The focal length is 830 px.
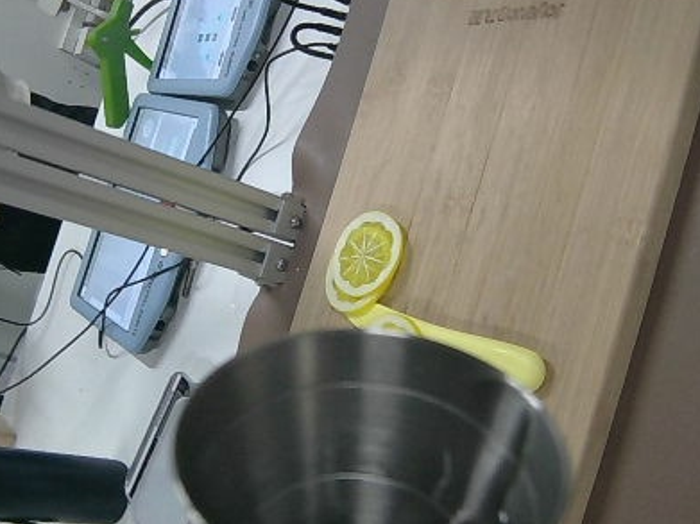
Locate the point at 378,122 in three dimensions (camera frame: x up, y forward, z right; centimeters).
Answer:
(9.6, 56.9, 1.9)

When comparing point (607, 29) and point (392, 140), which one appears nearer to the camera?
point (607, 29)

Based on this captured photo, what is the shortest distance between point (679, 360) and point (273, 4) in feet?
2.12

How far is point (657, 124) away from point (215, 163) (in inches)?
22.85

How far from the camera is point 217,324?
864mm

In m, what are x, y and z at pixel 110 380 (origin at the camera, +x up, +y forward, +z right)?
(-0.144, 1.002, -0.292)

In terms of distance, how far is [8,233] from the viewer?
144.9cm

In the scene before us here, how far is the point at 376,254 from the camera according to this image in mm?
526

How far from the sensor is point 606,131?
43.8cm

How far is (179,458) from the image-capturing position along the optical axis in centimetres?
19.1

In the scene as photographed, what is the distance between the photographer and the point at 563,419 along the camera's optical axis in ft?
1.37

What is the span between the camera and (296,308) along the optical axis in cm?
60.0

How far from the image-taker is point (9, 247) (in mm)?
1469

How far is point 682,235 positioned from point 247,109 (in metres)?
0.59

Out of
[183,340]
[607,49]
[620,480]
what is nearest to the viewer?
[620,480]

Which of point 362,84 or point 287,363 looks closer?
point 287,363

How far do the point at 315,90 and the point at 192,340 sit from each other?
11.71 inches

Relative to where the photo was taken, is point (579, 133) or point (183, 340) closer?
point (579, 133)

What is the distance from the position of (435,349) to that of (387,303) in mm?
305

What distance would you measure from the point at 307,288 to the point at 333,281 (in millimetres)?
40

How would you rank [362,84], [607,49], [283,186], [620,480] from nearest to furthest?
[620,480]
[607,49]
[362,84]
[283,186]

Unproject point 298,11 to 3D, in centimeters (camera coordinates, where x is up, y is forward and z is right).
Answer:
(26.3, 85.9, -5.4)

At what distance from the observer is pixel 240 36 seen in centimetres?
91.8
